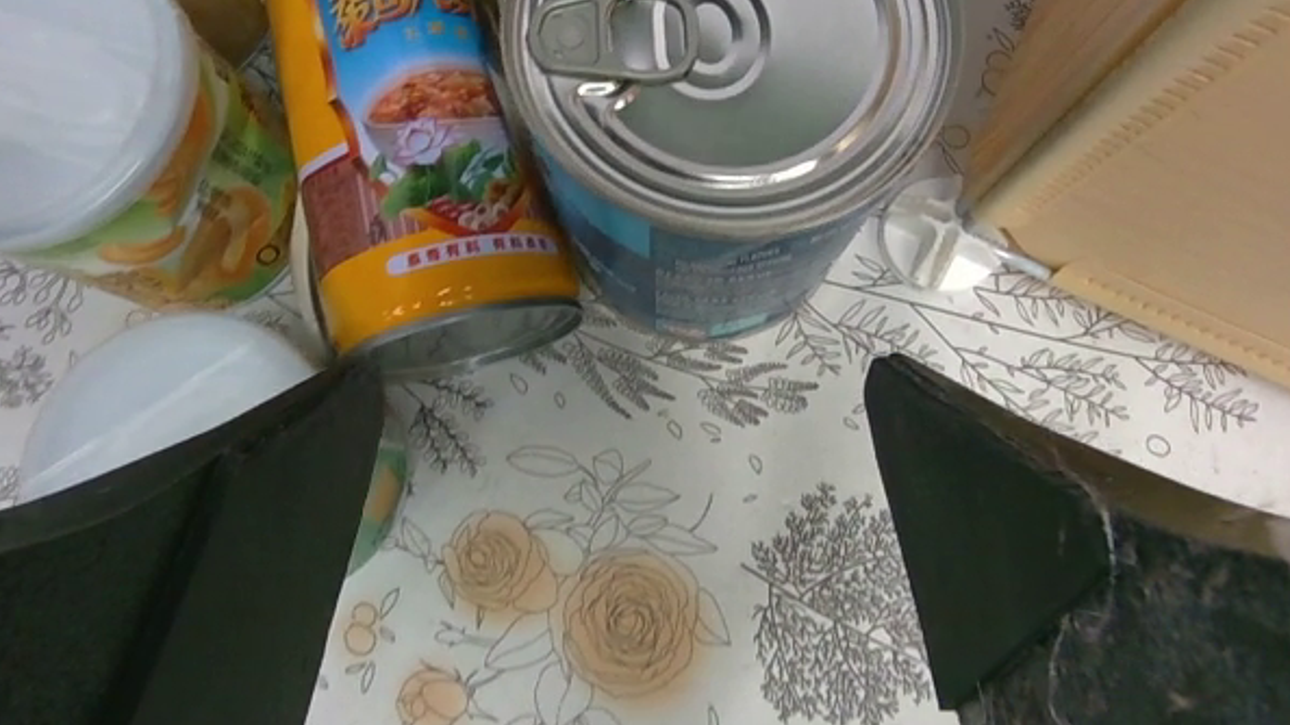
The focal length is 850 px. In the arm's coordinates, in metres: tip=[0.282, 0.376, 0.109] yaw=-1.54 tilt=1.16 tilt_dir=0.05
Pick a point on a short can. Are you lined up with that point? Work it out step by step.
Short can: pixel (726, 92)
Spot straight below the gripper: (647, 432)
Gap right in the picture ≈ 0.018 m
Gap up in the picture ≈ 0.051 m
Picture right, in the arm's axes = (cos(yaw), sin(yaw)) = (cos(-1.54), sin(-1.54)) = (0.031, -1.000)
Picture up, in the arm's axes = (-sin(yaw), cos(yaw)) = (1.000, 0.031)
Move = gap right · picture right + gap up · picture up = 0.018 · (0.031, -1.000) + 0.051 · (1.000, 0.031) = (0.052, -0.016) m
Goal = tip + move = (0.282, 0.376) + (0.052, -0.016) = (0.334, 0.360) m
Distance to move = √(0.052² + (-0.016)²) = 0.054 m
Lined up (within 0.02 m)? 0.054 ≥ 0.02, so no
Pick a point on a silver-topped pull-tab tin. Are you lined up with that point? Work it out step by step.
Silver-topped pull-tab tin: pixel (572, 37)
Spot straight below the gripper: (647, 432)
Gap right in the picture ≈ -0.010 m
Gap up in the picture ≈ 0.061 m
Picture right, in the arm's axes = (cos(yaw), sin(yaw)) = (cos(-1.54), sin(-1.54)) = (0.031, -1.000)
Picture up, in the arm's axes = (-sin(yaw), cos(yaw)) = (1.000, 0.031)
Move = gap right · picture right + gap up · picture up = -0.010 · (0.031, -1.000) + 0.061 · (1.000, 0.031) = (0.061, 0.012) m
Goal = tip + move = (0.282, 0.376) + (0.061, 0.012) = (0.343, 0.388) m
Distance to move = √(0.061² + 0.012²) = 0.062 m
Lined up (within 0.02 m)? 0.062 ≥ 0.02, so no
